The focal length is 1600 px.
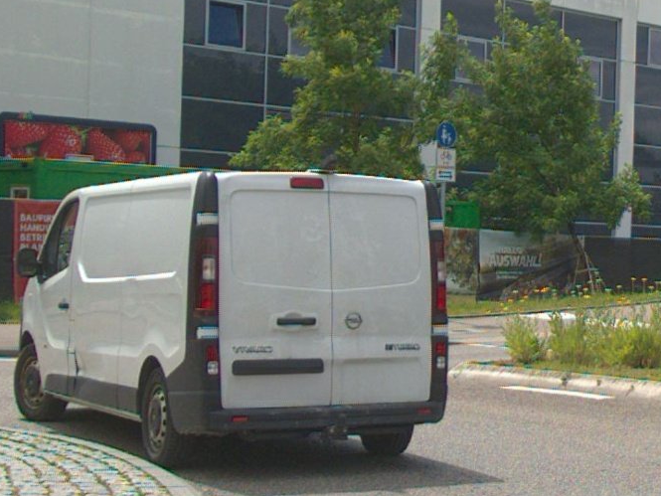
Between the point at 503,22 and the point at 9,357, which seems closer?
the point at 9,357

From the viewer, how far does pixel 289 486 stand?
1012cm

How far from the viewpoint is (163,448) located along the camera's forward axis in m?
12.3

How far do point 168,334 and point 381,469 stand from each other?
1662 millimetres

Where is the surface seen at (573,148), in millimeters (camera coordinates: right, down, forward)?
(5689, -2242, 37508)

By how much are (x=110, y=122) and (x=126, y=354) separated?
26.2m

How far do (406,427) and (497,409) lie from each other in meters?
4.61

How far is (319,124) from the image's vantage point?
33.2 metres

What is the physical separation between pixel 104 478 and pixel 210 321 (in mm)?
1218

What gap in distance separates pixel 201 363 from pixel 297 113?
2378 centimetres

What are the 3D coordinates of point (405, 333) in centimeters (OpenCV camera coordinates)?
(50, 54, 1071)

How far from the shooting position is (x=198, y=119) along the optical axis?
129 feet

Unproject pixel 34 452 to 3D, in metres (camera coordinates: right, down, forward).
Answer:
(-2.07, 1.38, 11.86)

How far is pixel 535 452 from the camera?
1191cm

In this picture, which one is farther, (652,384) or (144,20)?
(144,20)

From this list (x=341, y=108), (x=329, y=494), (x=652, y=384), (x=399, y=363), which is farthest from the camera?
(x=341, y=108)

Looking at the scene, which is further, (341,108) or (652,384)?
(341,108)

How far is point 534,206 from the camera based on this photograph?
38.1 m

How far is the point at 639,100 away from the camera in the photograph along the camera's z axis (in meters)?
49.1

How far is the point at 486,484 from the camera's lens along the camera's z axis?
10.3 meters

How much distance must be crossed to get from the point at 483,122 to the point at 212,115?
267 inches

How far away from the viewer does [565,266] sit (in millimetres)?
37989

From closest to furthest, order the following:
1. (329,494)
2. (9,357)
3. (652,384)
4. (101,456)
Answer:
(329,494) < (101,456) < (652,384) < (9,357)
